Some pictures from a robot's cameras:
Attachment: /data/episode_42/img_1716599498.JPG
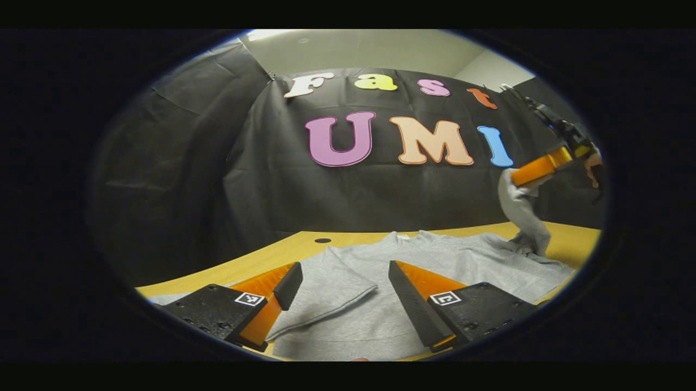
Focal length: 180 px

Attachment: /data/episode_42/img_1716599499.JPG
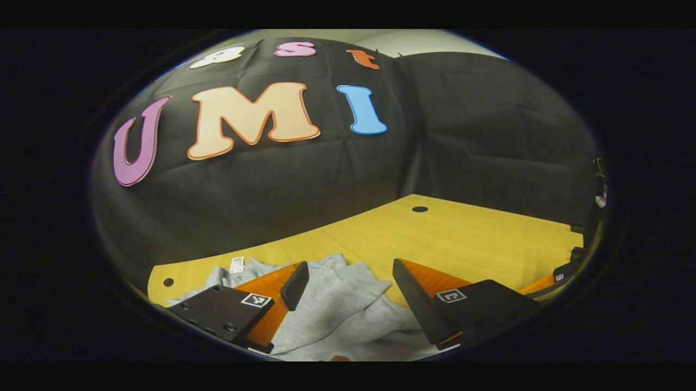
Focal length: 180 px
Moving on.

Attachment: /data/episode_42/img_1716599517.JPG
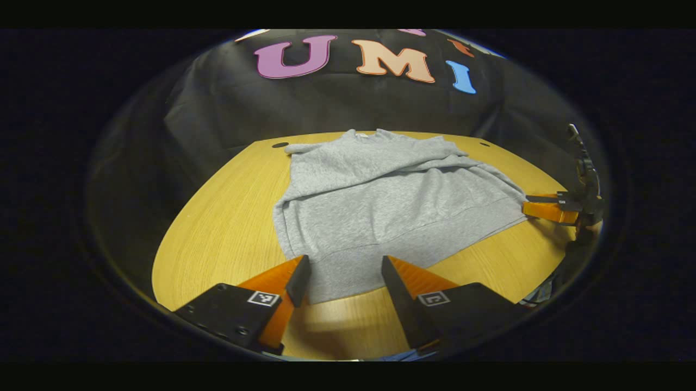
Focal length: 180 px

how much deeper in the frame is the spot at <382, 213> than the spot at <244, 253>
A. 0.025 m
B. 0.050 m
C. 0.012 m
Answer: B. 0.050 m
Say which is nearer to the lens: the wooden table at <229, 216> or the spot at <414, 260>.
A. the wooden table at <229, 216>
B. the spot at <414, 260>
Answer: B. the spot at <414, 260>
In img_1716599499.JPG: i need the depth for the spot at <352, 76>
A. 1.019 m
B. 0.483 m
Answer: B. 0.483 m
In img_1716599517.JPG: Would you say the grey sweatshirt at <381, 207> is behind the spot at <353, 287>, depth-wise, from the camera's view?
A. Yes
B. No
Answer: A. Yes
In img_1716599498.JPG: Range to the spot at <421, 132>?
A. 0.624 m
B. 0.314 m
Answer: A. 0.624 m
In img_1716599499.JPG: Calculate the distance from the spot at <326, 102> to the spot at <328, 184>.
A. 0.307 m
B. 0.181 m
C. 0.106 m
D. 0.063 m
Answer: A. 0.307 m
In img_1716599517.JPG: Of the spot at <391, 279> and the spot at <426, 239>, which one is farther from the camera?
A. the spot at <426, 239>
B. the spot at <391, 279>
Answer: A. the spot at <426, 239>
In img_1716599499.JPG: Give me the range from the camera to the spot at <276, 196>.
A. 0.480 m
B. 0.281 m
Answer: A. 0.480 m
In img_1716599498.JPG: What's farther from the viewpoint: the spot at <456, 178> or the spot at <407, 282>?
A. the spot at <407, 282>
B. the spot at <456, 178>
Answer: B. the spot at <456, 178>
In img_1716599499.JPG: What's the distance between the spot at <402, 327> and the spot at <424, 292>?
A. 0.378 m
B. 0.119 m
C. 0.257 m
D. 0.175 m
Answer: D. 0.175 m
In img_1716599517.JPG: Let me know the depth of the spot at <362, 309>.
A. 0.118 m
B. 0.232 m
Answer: A. 0.118 m
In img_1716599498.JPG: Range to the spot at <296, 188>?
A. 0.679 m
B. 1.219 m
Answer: A. 0.679 m
